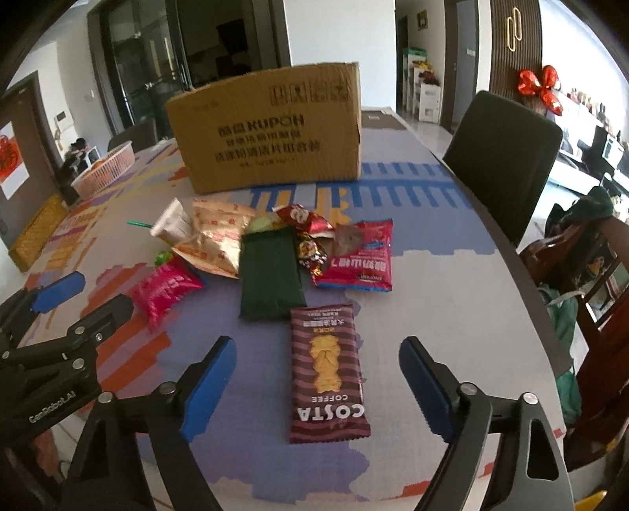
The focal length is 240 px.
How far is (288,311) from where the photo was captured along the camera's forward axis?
0.17m

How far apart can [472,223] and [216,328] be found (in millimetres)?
277

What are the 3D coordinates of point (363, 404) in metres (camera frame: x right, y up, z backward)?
(0.028, -0.082, -0.130)

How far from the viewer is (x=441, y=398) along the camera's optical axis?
0.212 ft

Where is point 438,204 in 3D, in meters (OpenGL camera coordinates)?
(0.141, 0.078, -0.254)

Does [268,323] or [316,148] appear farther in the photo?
[316,148]

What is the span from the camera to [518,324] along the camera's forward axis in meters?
0.15

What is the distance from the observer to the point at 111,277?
22.7 cm

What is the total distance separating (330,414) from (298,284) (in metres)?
0.10

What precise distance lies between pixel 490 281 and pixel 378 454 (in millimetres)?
171

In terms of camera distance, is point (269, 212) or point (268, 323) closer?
point (268, 323)

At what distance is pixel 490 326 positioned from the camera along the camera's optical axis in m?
0.15

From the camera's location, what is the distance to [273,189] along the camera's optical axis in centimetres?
29.8

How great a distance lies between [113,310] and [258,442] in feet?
0.39

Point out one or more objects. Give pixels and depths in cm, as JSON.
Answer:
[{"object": "pink packet", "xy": [165, 289], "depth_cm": 17.2}, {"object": "red packet", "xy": [362, 260], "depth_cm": 18.6}, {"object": "brown cardboard box", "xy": [271, 130], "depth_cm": 23.8}, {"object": "brown COSTA biscuit packet", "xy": [328, 374], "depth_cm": 13.6}, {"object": "dark green packet", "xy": [271, 271], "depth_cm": 19.4}]

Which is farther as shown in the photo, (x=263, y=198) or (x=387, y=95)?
(x=387, y=95)

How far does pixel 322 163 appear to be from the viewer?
0.892 ft

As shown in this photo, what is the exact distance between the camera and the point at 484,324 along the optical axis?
0.15 m
